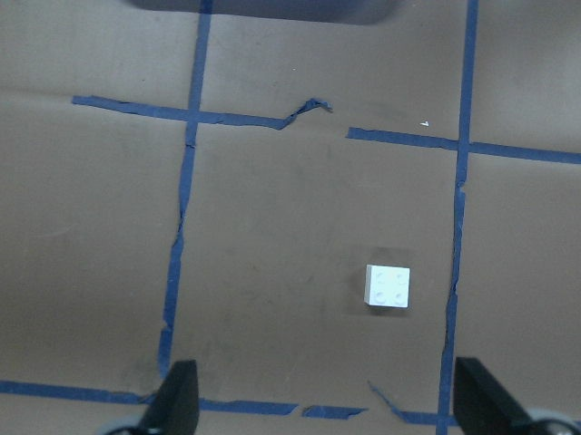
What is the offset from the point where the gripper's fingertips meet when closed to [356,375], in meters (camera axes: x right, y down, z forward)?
(0.042, 0.075, 0.194)

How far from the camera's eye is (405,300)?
340 mm

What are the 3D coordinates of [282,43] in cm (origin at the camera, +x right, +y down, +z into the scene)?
(-0.8, -15.2, 36.9)

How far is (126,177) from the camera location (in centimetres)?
35.4

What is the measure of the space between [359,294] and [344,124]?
5.78 inches

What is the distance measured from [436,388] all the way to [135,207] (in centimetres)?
29.6

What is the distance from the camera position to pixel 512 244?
0.369 metres

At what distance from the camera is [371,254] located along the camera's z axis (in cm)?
36.2

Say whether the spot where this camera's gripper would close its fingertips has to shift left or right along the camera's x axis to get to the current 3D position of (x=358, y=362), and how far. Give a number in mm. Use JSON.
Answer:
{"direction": "right", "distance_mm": 43}

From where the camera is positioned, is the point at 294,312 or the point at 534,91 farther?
the point at 534,91

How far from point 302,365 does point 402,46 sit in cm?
29.1

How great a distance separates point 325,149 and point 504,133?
0.160 meters

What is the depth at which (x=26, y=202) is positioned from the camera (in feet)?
1.143

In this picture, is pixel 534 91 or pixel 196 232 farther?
pixel 534 91

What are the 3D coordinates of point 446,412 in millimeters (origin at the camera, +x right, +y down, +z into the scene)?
(130, 166, 357)

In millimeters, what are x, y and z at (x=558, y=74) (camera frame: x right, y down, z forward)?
(241, -130, 381)

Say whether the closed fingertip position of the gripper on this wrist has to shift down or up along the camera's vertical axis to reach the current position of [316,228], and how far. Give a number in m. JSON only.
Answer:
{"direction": "up", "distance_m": 0.048}

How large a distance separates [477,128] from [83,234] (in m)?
0.351

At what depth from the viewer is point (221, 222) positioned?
0.356m

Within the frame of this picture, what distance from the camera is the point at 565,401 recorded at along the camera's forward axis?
363 millimetres

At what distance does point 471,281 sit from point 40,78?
407 mm

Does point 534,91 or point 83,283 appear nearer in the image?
point 83,283

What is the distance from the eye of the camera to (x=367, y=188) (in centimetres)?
36.5

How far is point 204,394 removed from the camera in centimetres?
34.6

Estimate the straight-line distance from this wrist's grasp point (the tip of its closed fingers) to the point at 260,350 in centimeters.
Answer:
20.2
